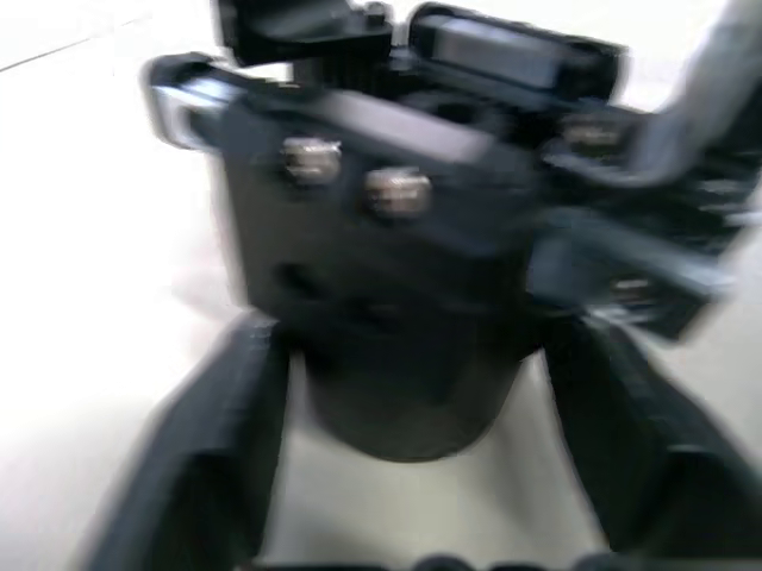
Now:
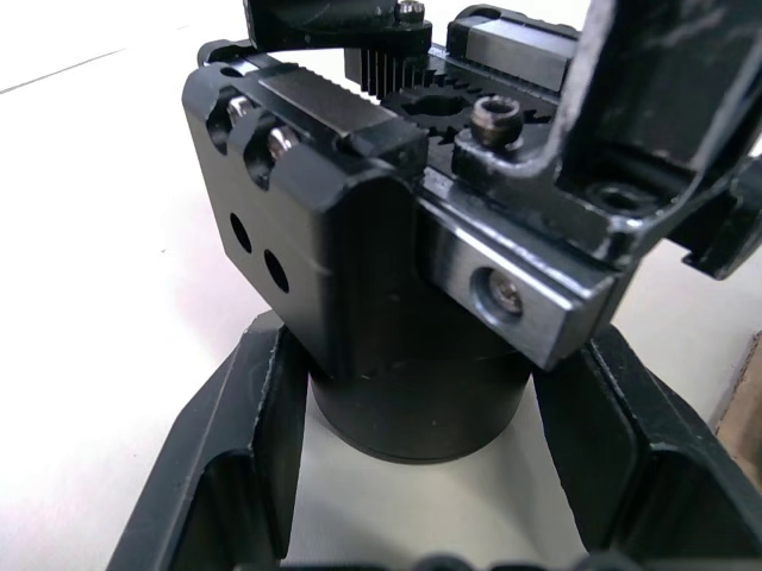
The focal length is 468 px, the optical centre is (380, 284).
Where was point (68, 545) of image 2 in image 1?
out of view
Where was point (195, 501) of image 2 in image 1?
on the gripper
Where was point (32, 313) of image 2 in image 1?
[12, 406]
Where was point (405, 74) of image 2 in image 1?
moved
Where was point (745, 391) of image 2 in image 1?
out of view
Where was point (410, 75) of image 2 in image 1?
moved
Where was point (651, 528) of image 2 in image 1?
on the gripper
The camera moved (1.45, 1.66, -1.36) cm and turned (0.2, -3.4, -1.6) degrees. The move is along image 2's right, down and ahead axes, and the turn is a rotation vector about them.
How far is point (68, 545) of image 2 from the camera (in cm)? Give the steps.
Same point in image 1: out of view, so can't triangulate
Estimated depth ~ 7.9 cm
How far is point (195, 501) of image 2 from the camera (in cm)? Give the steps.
Same point in image 1: it moves with the camera, so can't triangulate
Estimated depth ~ 5.3 cm
